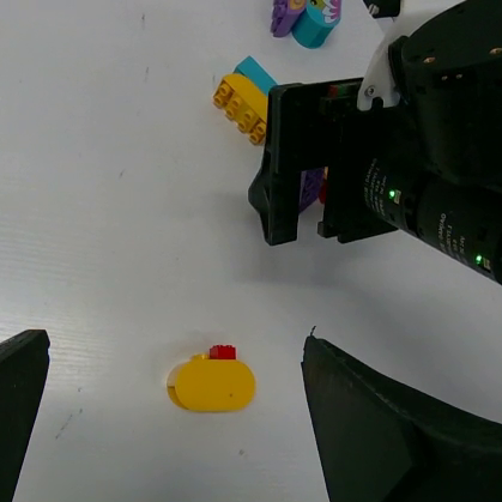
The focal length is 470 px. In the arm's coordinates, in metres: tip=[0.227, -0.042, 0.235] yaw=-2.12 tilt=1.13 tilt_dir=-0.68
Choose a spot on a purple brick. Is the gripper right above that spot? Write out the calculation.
Purple brick: at (280, 20)
Where the gripper would land: (106, 379)
Error right in the picture: about 0.149 m
Error up in the picture: about 0.344 m
Picture right, in the arm's axes = (cos(yaw), sin(yaw)) = (cos(-2.12), sin(-2.12)) = (-0.522, -0.853)
Picture up, in the arm's axes = (-sin(yaw), cos(yaw)) = (0.853, -0.522)
Move = error right * picture right + error up * picture up = 0.149 * (-0.522, -0.853) + 0.344 * (0.853, -0.522) = (0.216, -0.307) m
Target = tip + move = (0.227, -0.042) + (0.216, -0.307) = (0.443, -0.349) m
Length of the move = sqrt(0.216^2 + (-0.307)^2) = 0.375 m
Lined up (within 0.02 m)? 0.375 >= 0.02, so no
